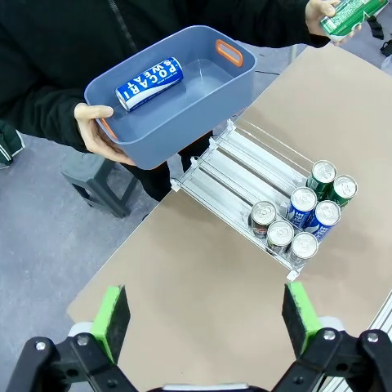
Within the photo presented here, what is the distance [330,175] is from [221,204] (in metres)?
0.272

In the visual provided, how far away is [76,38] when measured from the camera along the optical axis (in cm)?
50.2

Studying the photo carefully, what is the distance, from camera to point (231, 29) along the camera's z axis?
22.94 inches

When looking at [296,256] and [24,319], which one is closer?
[296,256]

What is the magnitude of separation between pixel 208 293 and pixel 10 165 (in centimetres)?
218.5

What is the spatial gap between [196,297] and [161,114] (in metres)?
0.406

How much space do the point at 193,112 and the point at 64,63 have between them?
0.322m

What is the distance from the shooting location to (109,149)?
1.680 feet

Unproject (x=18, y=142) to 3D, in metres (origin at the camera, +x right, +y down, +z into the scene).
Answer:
(-1.424, -0.427, 2.026)

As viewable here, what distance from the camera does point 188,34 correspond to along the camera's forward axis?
0.535 meters

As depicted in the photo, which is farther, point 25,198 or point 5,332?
point 25,198

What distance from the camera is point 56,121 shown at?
522mm

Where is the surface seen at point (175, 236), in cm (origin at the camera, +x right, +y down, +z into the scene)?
(-4.9, 9.8, 70.8)

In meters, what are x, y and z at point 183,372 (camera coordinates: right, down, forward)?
(-0.032, 0.398, 0.582)

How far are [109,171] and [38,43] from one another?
1.030 metres

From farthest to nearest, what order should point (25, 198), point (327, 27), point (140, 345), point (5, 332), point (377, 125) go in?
1. point (25, 198)
2. point (5, 332)
3. point (377, 125)
4. point (140, 345)
5. point (327, 27)

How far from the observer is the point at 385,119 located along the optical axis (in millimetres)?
727

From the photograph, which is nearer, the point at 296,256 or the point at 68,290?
the point at 296,256

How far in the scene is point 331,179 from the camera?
0.548m

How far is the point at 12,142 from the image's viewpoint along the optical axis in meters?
1.962

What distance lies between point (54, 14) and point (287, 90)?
66.6 centimetres

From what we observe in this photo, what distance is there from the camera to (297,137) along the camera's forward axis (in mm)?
753

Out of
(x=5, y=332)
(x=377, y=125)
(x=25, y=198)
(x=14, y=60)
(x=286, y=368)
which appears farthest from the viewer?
(x=25, y=198)
